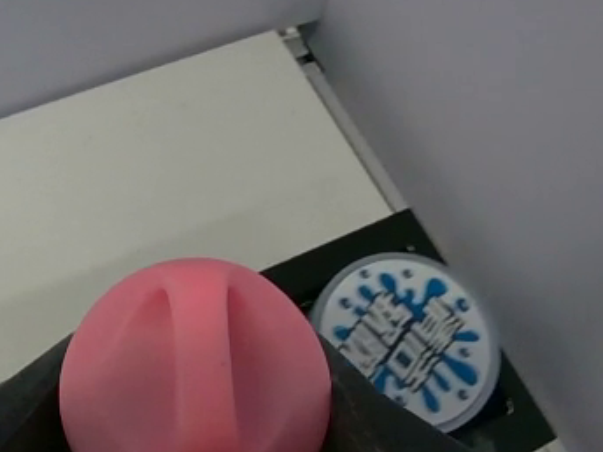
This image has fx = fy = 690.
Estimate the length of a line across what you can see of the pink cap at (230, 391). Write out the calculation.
True size: about 4.2 cm
Edge pixels: (60, 391), (328, 391)
Size in pixels = 328 - 60 = 268 px
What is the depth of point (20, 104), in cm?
44.7
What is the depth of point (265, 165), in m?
0.448
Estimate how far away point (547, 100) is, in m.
0.348
